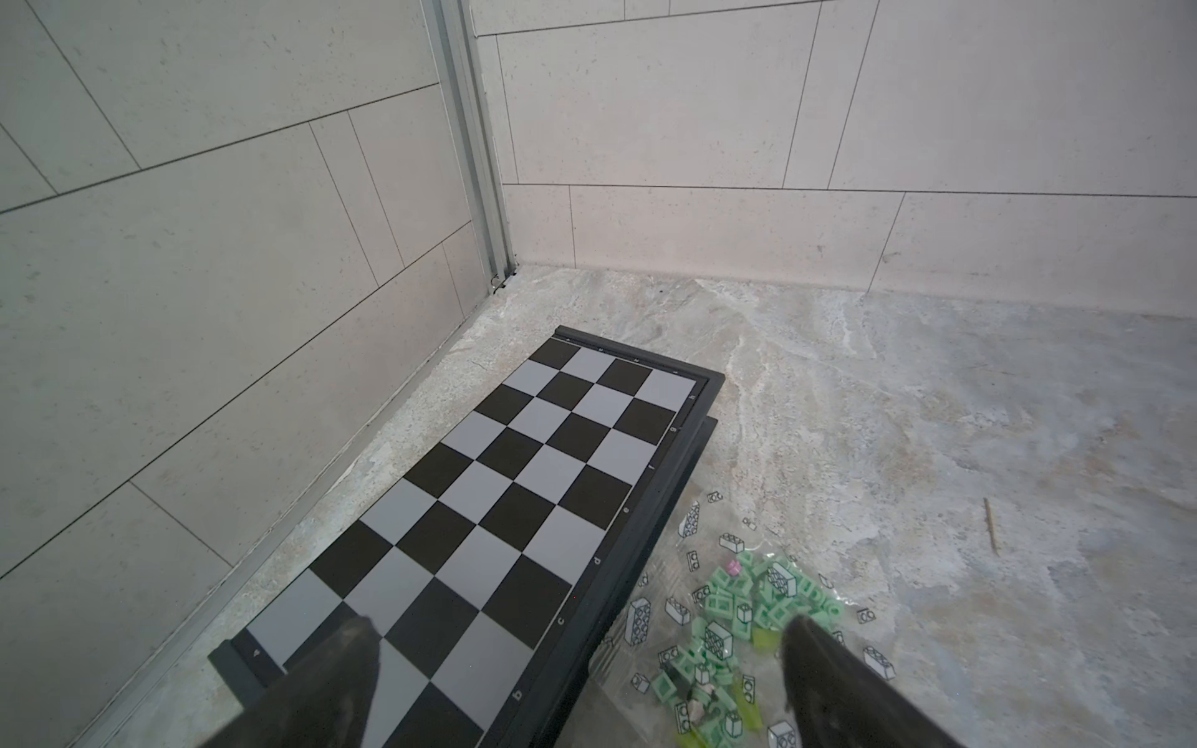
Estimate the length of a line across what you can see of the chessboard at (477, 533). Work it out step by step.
Physical span ≈ 12.5 cm
Endpoints: (414, 466), (590, 654)
Span in the image = √((590 − 414)² + (654 − 466)²) = 258 px
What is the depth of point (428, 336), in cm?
44.1
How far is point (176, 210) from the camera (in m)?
0.239
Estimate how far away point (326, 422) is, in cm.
34.3
